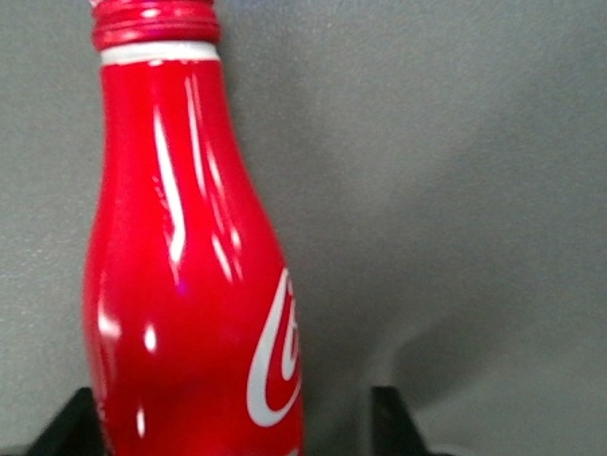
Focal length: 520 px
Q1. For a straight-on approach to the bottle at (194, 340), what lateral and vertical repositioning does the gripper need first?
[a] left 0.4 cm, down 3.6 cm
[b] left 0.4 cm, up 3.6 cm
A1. [b] left 0.4 cm, up 3.6 cm

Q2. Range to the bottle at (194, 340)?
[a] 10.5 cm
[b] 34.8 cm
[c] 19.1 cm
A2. [a] 10.5 cm

